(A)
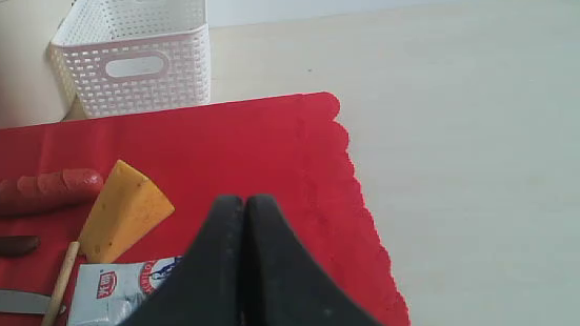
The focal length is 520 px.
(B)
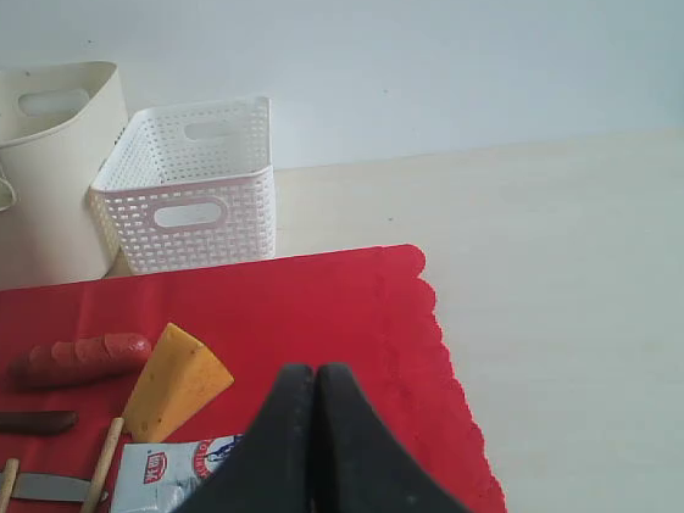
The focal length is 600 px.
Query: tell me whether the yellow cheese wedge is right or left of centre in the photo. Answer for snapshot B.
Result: left
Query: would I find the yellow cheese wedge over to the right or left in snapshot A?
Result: left
